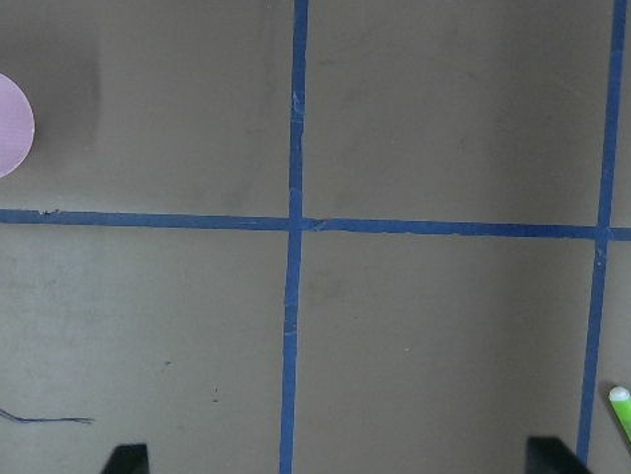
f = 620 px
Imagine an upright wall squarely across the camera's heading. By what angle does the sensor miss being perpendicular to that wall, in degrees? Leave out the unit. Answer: 8
